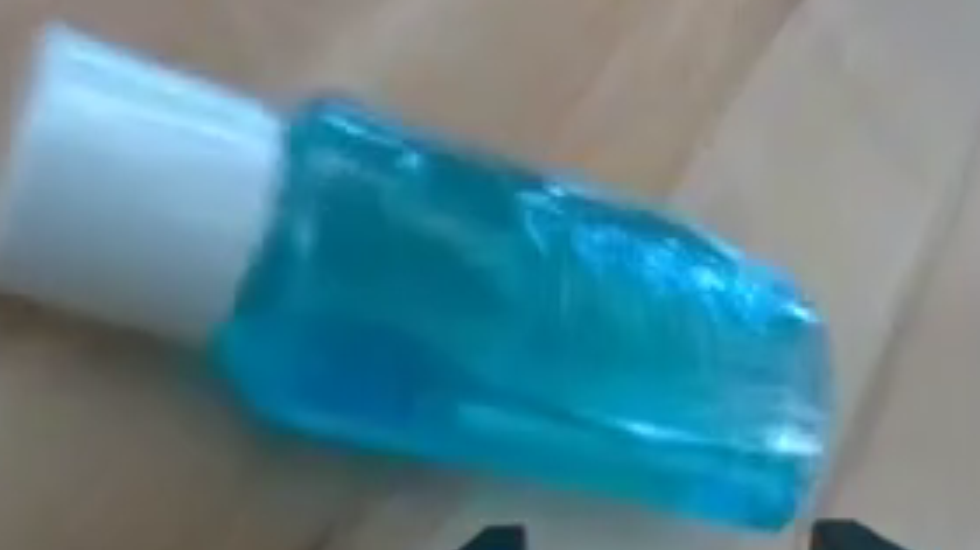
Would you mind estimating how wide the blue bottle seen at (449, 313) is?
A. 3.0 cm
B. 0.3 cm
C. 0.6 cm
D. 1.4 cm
A. 3.0 cm
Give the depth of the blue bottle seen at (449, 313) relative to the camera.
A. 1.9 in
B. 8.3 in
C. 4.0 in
C. 4.0 in
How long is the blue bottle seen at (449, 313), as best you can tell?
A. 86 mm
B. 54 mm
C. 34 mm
A. 86 mm
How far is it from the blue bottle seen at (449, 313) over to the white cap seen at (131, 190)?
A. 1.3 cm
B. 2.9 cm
B. 2.9 cm
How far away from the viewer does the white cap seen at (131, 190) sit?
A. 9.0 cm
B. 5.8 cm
A. 9.0 cm
